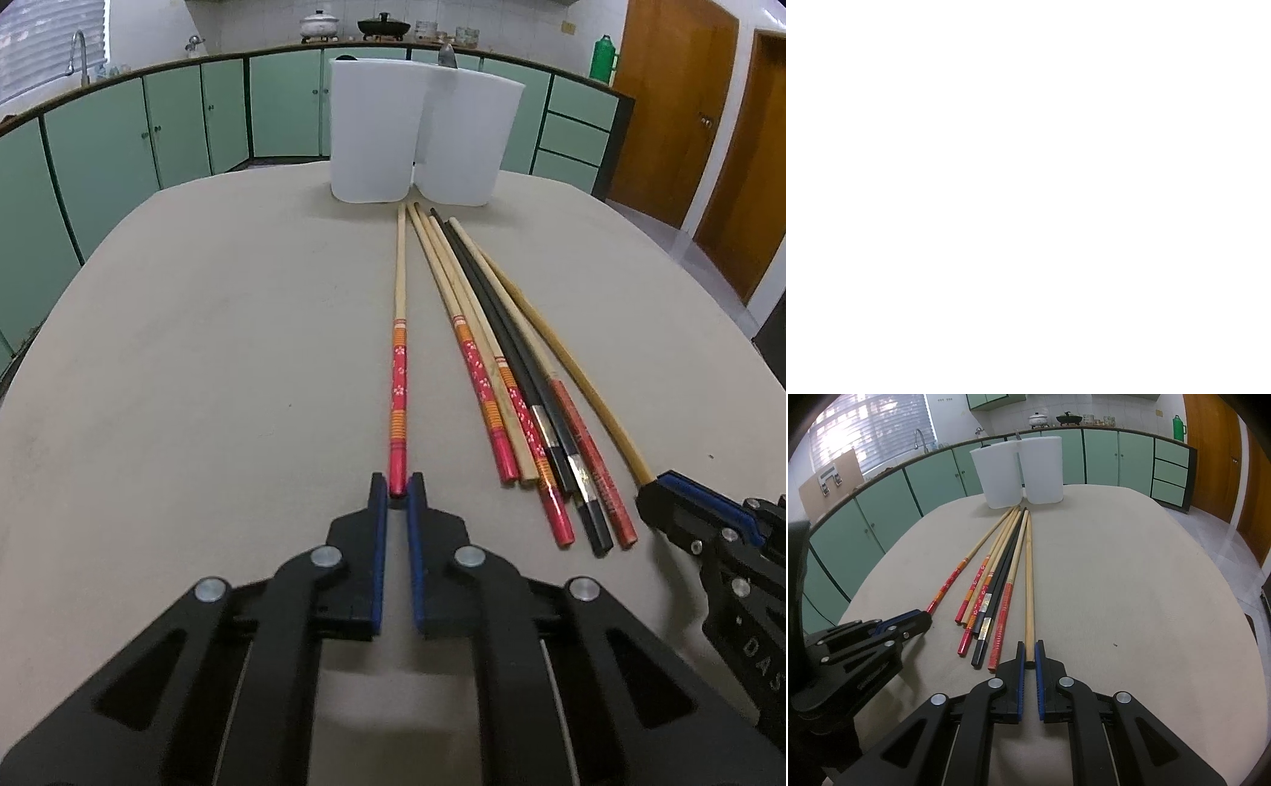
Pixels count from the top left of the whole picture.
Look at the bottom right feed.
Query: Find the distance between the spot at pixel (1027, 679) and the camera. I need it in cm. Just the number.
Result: 10.8
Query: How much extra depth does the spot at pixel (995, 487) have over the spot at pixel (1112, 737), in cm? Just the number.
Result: 21.3
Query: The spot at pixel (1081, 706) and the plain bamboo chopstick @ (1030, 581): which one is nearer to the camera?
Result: spot at pixel (1081, 706)
